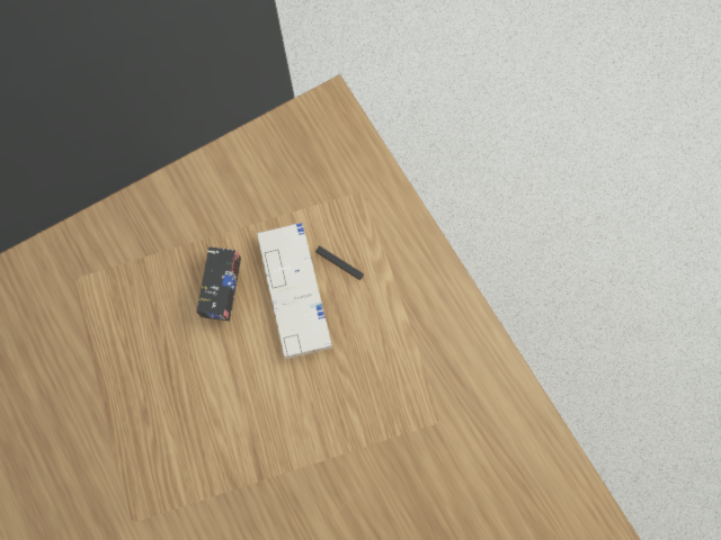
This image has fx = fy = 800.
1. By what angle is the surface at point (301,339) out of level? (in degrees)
0
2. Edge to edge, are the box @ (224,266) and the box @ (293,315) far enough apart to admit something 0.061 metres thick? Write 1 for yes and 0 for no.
0
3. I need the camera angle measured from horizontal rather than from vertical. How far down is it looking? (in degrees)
75
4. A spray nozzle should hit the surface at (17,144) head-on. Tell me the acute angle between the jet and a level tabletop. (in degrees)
0
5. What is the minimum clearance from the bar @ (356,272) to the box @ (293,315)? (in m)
0.008
